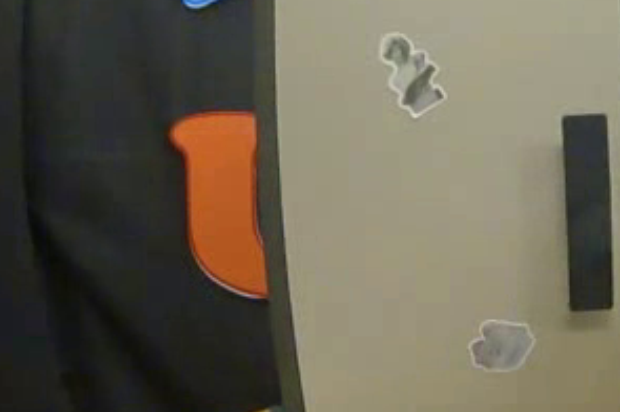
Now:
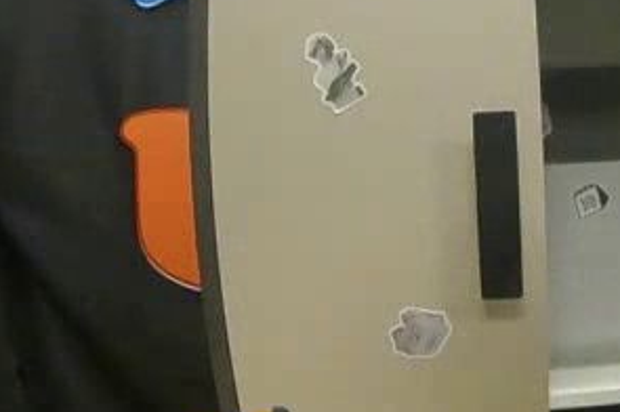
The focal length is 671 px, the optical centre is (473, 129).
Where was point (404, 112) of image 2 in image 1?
[486, 116]
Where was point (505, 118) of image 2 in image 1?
[595, 122]
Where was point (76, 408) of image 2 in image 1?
out of view
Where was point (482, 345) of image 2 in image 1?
[566, 358]
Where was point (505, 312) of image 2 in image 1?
[592, 324]
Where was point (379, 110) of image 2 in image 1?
[458, 114]
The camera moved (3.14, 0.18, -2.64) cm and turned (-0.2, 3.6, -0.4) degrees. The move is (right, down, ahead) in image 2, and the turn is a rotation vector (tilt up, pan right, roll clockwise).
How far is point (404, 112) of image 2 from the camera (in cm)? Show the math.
Same point in image 1: (486, 116)
Lens distortion: small
Corrected for the turn = (486, 116) rotated by (0.2, -3.6, 0.4) degrees = (444, 114)
Disparity in x = 444 - 404 = 40 px
Pixels from centre = 444 - 473 = -29 px
Depth = (focal length * move right - pixels from centre * move ahead) / disparity = (671 * 3.14 - (-29) * (-2.64)) / 40 = (2106.94 - 76.56) / 40 = 2030.38 / 40 = 50.8 cm
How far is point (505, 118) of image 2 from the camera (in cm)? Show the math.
Same point in image 1: (595, 122)
Lens distortion: small
Corrected for the turn = (595, 122) rotated by (0.2, -3.6, 0.4) degrees = (552, 120)
Disparity in x = 552 - 505 = 47 px
Pixels from centre = 552 - 473 = 79 px
Depth = (focal length * move right - pixels from centre * move ahead) / disparity = (671 * 3.14 - 79 * (-2.64)) / 47 = (2106.94 - (-208.56)) / 47 = 2315.5 / 47 = 49.3 cm
